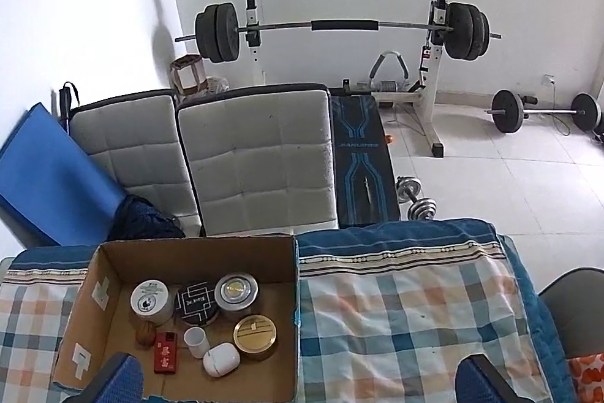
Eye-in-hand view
The gold-lidded tin at column 255, row 335 width? Report lengths in cm.
=> 7.0 cm
Estimate depth: the red tag. Report lengths in cm.
=> 58.3 cm
